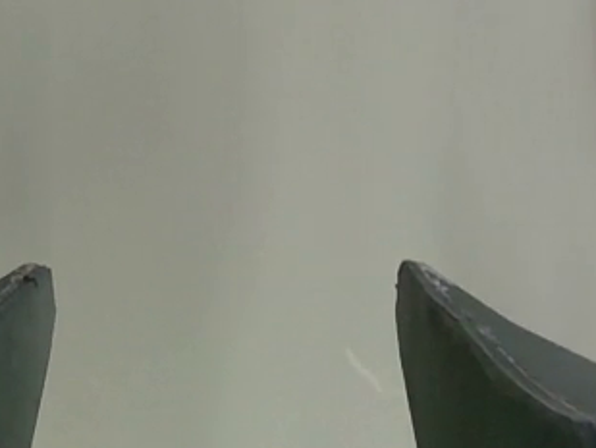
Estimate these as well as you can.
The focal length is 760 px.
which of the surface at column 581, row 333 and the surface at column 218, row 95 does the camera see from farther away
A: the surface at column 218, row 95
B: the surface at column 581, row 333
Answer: B: the surface at column 581, row 333
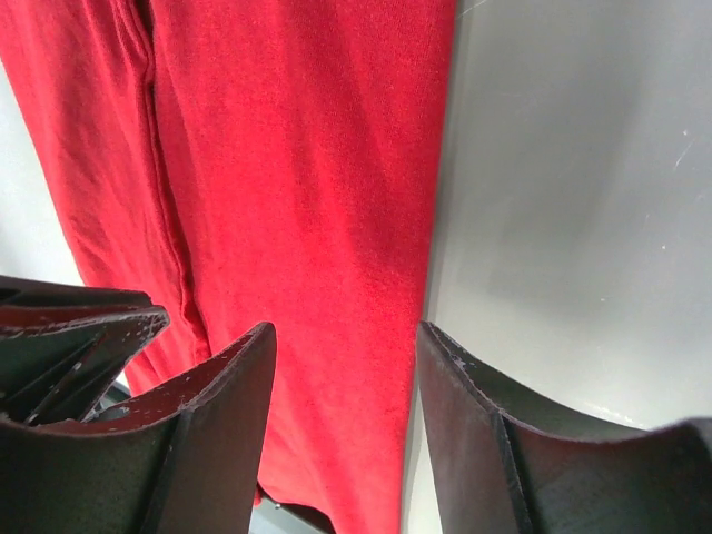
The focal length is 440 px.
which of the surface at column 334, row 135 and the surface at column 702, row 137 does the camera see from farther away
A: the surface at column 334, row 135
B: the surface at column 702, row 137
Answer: A: the surface at column 334, row 135
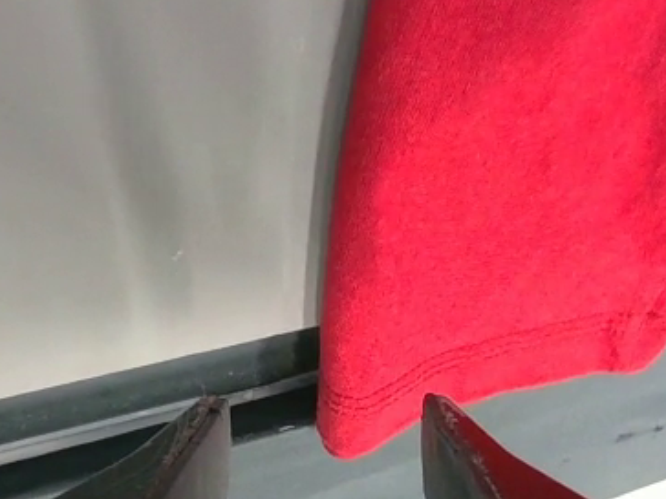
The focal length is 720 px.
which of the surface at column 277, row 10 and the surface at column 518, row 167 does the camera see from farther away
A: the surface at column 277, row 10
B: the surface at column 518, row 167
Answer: B: the surface at column 518, row 167
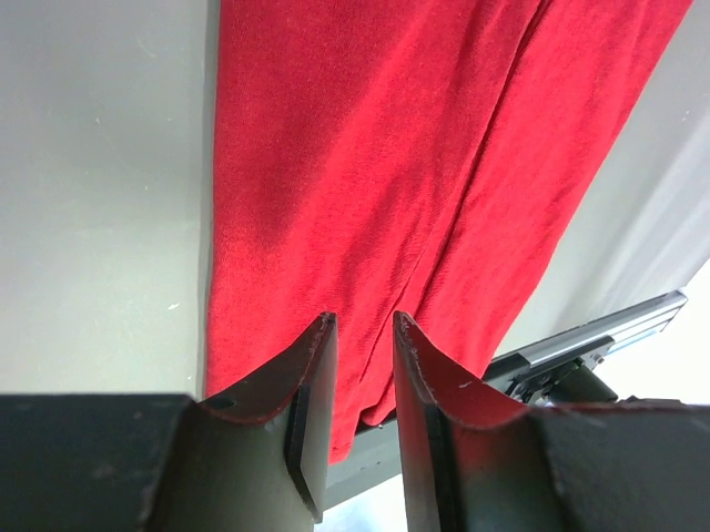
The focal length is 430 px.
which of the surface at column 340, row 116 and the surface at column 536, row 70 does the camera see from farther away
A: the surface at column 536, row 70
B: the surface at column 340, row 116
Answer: A: the surface at column 536, row 70
